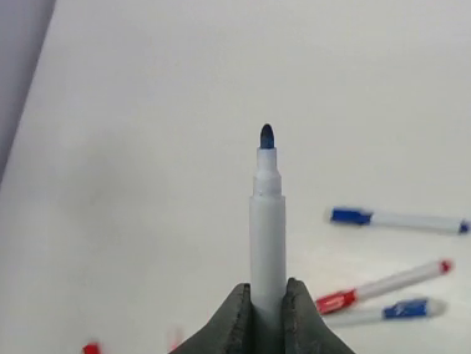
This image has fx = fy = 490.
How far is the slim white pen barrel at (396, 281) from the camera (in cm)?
35.4
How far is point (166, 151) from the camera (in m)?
0.51
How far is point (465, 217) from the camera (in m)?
0.34
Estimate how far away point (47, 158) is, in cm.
62.1
